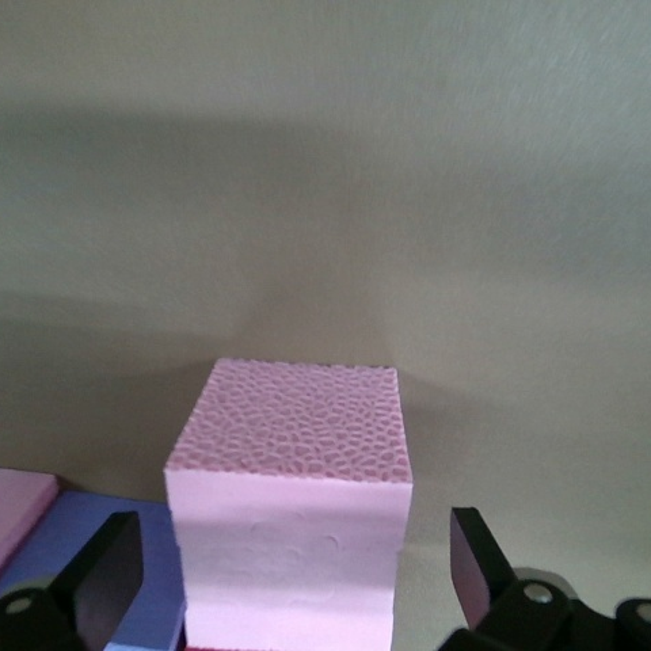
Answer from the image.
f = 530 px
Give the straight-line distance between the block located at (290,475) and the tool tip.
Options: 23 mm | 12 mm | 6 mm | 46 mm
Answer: 46 mm
